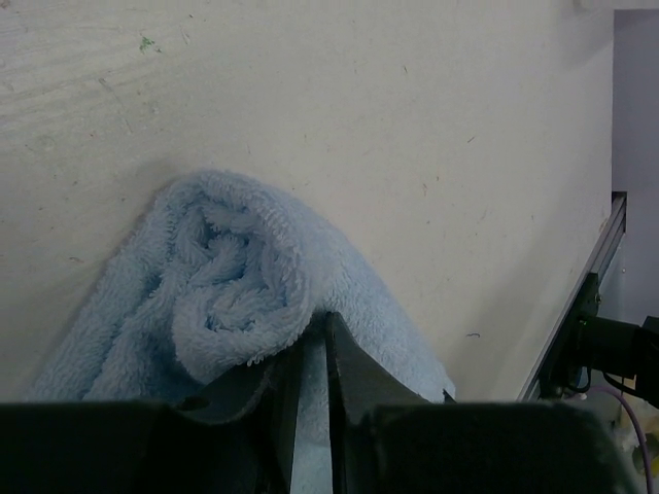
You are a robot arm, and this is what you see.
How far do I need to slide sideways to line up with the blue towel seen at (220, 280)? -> 2.7 cm to the left
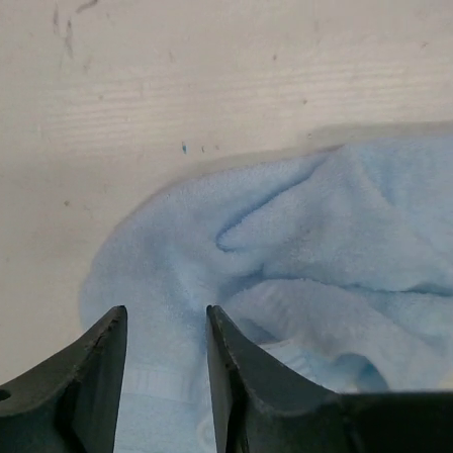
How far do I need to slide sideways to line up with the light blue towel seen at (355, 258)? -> 9.5 cm to the right
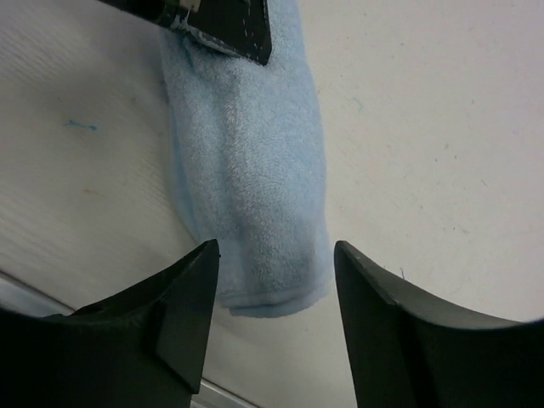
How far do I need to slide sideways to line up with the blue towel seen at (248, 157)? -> 1.3 cm to the left
